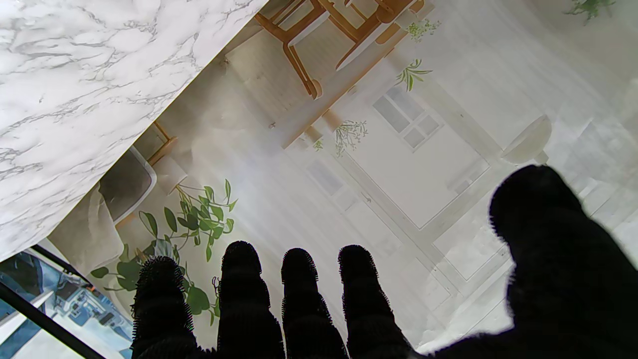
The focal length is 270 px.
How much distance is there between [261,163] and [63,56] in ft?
1.48

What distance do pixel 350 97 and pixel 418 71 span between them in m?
0.17

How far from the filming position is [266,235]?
671 millimetres

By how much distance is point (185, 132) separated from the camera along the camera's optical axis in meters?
0.59

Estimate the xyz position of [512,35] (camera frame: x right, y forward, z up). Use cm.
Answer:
(48.8, 65.5, 35.9)

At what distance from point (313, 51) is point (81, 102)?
518 millimetres

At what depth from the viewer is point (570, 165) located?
635 millimetres

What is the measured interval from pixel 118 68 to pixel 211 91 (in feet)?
1.06

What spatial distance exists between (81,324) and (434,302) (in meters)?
1.62

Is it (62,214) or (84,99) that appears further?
(62,214)

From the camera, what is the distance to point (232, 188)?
0.63m

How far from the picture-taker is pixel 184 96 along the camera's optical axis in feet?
1.93

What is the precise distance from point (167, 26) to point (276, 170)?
0.41 meters

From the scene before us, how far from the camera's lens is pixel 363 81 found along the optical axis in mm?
666

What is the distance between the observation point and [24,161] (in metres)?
0.30

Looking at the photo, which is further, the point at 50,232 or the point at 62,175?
the point at 50,232

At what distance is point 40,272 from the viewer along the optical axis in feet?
3.69

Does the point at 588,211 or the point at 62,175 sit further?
the point at 588,211

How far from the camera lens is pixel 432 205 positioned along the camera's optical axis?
643 millimetres

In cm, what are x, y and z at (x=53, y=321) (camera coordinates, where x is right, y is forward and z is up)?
(-47.4, 48.8, -25.4)

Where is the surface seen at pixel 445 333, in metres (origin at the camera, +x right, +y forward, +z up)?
(0.318, 0.647, -0.360)

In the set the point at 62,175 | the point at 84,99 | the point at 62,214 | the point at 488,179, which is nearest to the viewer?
the point at 84,99

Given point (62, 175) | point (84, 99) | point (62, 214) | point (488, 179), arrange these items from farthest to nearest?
point (488, 179), point (62, 214), point (62, 175), point (84, 99)
